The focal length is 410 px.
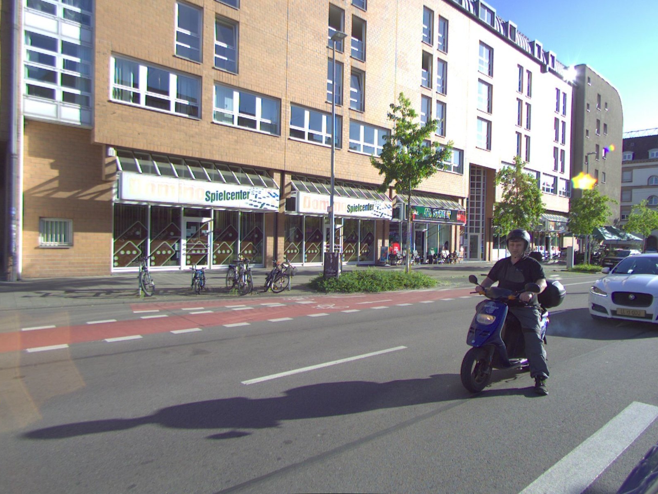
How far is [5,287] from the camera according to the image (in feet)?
39.4

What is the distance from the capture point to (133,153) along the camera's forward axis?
1609 centimetres

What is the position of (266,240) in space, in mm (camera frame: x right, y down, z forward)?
(-3038, -306, 20034)

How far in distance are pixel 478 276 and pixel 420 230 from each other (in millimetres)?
26816

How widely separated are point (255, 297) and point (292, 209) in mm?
11041

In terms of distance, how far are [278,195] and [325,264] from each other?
553 centimetres

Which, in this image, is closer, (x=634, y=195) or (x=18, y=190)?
(x=18, y=190)

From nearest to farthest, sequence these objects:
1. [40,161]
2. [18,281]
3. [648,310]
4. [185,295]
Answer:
1. [648,310]
2. [185,295]
3. [18,281]
4. [40,161]

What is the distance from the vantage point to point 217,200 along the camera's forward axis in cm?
1715

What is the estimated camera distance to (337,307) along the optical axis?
1013 cm

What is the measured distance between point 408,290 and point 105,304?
924 cm

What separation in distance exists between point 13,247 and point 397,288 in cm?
1282

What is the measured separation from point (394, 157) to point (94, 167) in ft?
37.6

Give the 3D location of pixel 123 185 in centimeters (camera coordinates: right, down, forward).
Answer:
(-741, -212, 1489)

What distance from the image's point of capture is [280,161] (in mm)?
19561

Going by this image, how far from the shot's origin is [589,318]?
865 centimetres

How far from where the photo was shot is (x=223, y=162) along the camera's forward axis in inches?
736

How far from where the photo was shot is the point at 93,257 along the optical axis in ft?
50.7

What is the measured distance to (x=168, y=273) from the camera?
16778 millimetres

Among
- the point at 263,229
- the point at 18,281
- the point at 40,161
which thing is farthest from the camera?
the point at 263,229

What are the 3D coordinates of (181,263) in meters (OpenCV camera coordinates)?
(-6.29, 0.69, 17.68)

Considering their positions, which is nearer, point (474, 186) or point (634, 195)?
point (474, 186)

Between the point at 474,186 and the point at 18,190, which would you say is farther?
the point at 474,186
